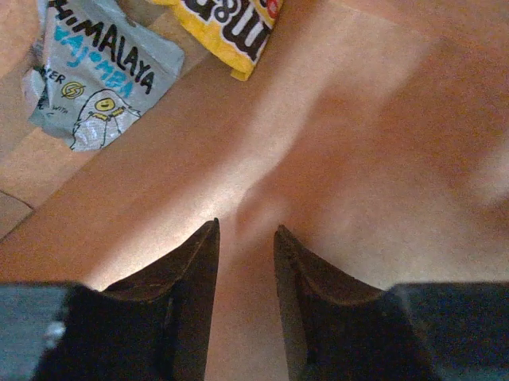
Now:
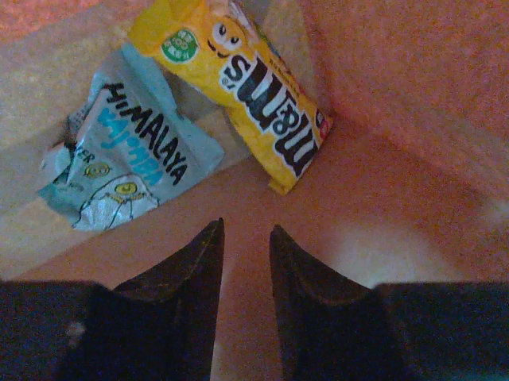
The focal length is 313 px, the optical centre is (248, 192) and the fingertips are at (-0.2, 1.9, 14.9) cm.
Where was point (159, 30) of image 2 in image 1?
out of view
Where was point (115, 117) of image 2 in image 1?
[69, 33]
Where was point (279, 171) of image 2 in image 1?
[234, 59]
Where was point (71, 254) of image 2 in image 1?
[81, 177]
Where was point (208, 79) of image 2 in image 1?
out of view
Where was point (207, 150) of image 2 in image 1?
[167, 54]
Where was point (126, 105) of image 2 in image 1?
[75, 21]
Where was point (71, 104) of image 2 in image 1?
[30, 32]
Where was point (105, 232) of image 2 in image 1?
[102, 150]
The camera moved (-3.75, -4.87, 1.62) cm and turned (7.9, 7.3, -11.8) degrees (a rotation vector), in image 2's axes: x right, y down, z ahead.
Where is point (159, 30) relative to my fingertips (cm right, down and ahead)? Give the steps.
In image 1: out of view, so can't triangulate
Depth ≈ 13.6 cm
Right of the camera = (x - centre x) · depth / focal length = (159 - 248) · 13.6 / 313 = -3.9 cm
Down from the camera = (y - centre y) · depth / focal length = (30 - 192) · 13.6 / 313 = -7.0 cm
Offset = (right, down, depth) - fingertips = (-3.9, -7.0, 13.6) - (-0.2, 1.9, 14.9) = (-3.7, -8.9, -1.3) cm
Between the fingers? no
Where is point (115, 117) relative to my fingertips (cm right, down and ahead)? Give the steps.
In image 1: (69, 33)
Lens distortion: small
With the camera's turn undone = (69, 33) rotated by (-7.9, -7.3, 11.8) degrees = (60, 38)
Disparity in y = 38 - 117 = -79 px
Pixels from centre = 38 - 192 = -154 px
Depth = (focal length · move down - pixels from centre · move ahead) / disparity = (313 · (-4.87) - (-154) · 1.62) / (-79) = (-1524.31 - (-249.48)) / (-79) = -1274.83 / (-79) = 16.1 cm
Right of the camera = (x - centre x) · depth / focal length = (115 - 248) · 16.1 / 313 = -6.8 cm
Down from the camera = (y - centre y) · depth / focal length = (117 - 192) · 16.1 / 313 = -3.9 cm
Offset = (right, down, depth) - fingertips = (-6.8, -3.9, 16.1) - (-0.2, 1.9, 14.9) = (-6.6, -5.8, 1.2) cm
Between the fingers? no
